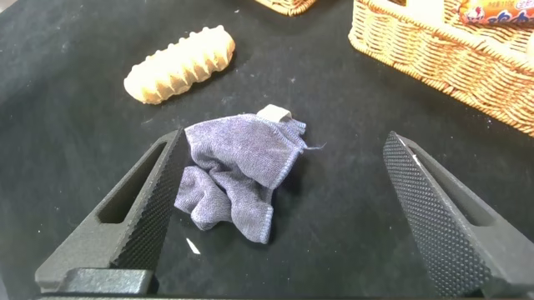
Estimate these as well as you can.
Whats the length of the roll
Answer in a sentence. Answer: The estimated length of the roll is 15 cm.
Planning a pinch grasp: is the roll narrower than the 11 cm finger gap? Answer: Yep
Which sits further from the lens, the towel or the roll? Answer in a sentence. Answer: Of the roll and the towel, the one farther from the camera is the roll.
